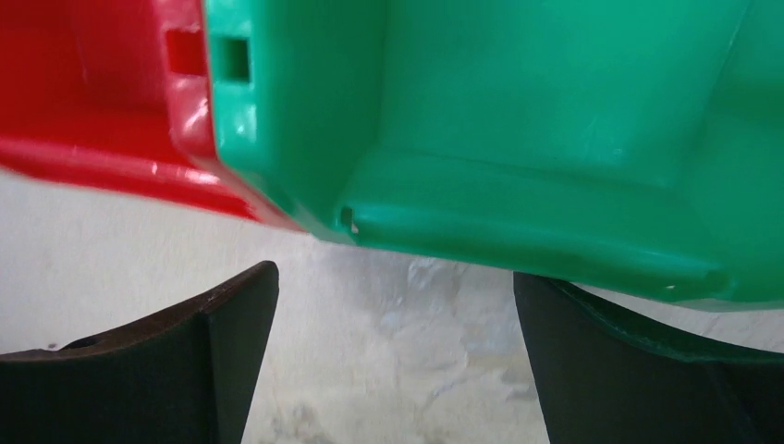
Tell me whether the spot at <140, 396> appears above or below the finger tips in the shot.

Below

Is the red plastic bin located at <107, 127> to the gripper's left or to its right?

Left

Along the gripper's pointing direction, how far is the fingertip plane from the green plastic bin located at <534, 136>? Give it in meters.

0.026m

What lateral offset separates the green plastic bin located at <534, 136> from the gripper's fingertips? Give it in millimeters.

47mm to the right

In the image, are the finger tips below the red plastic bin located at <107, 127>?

Yes

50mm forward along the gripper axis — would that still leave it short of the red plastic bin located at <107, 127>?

No

